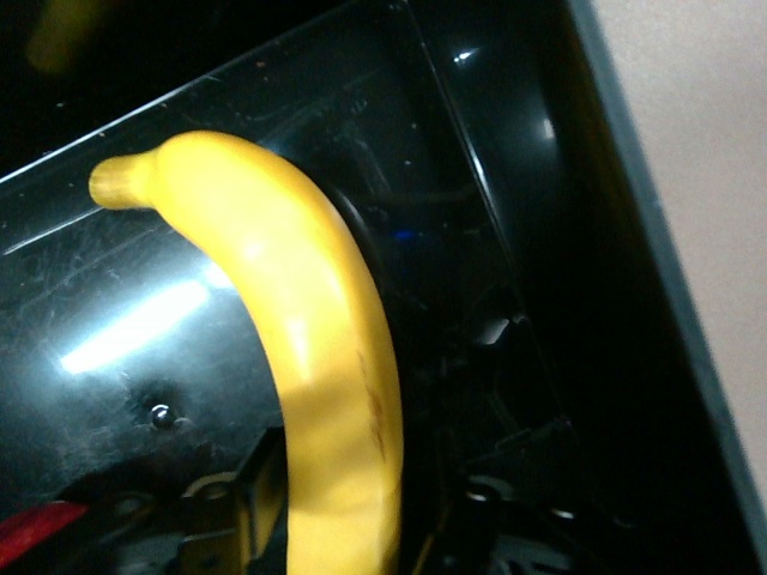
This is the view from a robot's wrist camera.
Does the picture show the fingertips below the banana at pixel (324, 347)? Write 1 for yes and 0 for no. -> 1
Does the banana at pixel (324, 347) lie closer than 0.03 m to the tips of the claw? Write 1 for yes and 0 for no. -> 0
